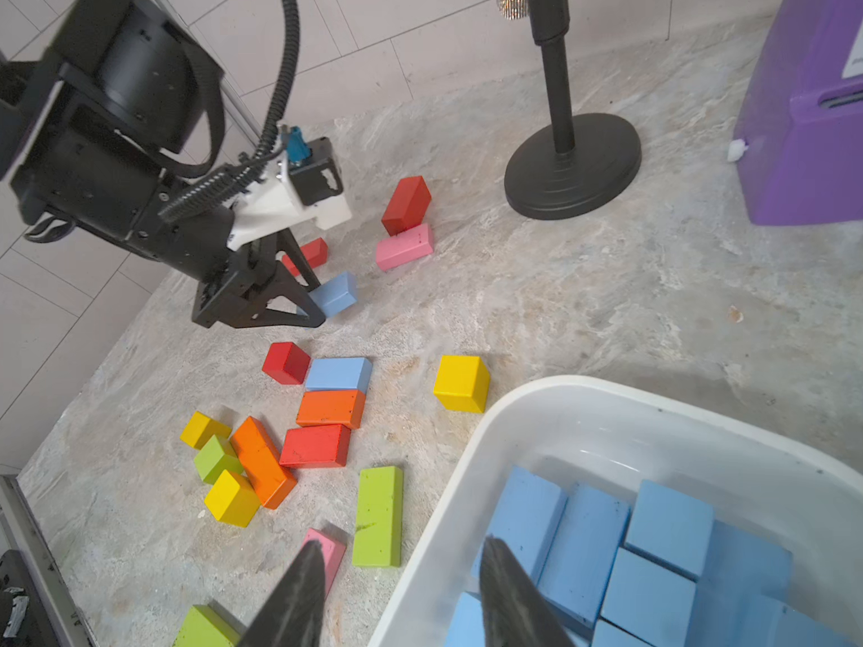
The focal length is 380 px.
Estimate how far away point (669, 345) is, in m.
0.247
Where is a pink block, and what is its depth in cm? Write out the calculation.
Location: (405, 247)
Endpoints: (375, 259), (433, 236)
Span in the image = sqrt((433 - 375)^2 + (259 - 236)^2) = 62 px
True span ≈ 6.6 cm
Depth = focal length * true span / span in the image = 380 * 6.6 / 62 = 40.5 cm
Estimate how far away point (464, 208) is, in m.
0.407
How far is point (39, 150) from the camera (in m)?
0.214
